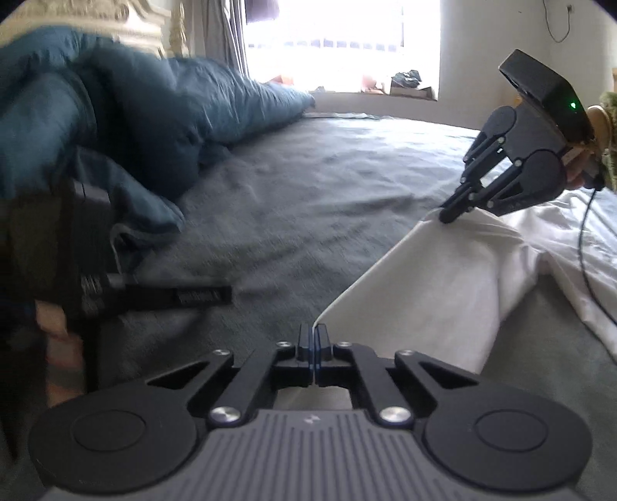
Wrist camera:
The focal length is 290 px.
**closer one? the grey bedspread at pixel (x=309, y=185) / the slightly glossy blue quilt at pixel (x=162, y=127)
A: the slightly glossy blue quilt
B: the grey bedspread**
A

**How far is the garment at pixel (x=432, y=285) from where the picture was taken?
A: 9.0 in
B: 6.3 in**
A

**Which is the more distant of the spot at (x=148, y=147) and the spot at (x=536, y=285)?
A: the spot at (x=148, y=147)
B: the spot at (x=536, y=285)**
A

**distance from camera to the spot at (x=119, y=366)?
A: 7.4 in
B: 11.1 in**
A

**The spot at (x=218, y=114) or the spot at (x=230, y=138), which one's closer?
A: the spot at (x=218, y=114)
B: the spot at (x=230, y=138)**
A

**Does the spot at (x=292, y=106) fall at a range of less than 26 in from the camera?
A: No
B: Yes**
A

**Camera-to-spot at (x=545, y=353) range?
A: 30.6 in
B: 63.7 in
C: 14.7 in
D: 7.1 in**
D

